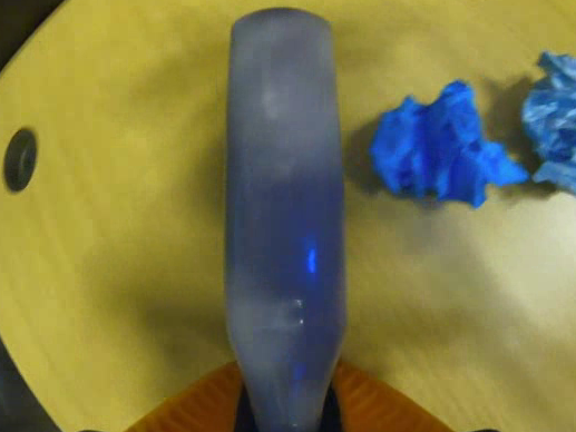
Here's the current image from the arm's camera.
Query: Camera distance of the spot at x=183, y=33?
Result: Maybe 169 mm.
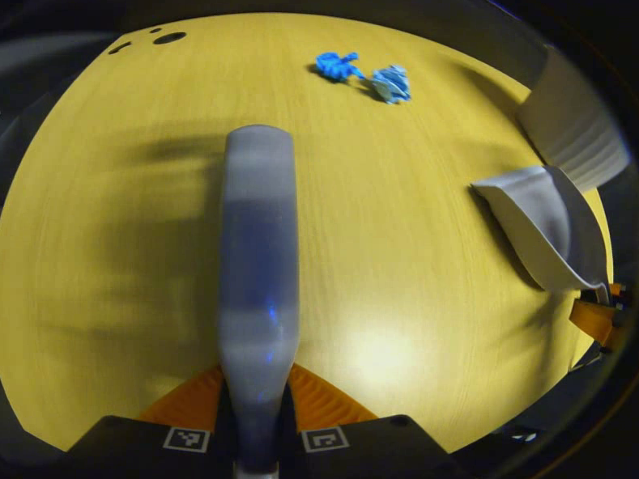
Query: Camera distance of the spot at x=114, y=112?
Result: Maybe 170 mm.
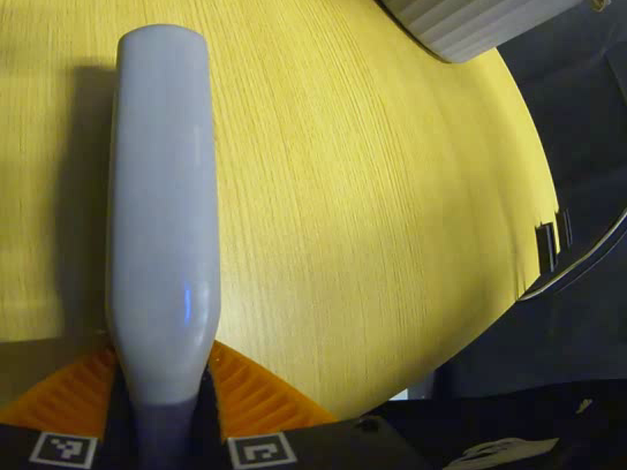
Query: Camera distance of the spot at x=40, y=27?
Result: Maybe 114 mm.
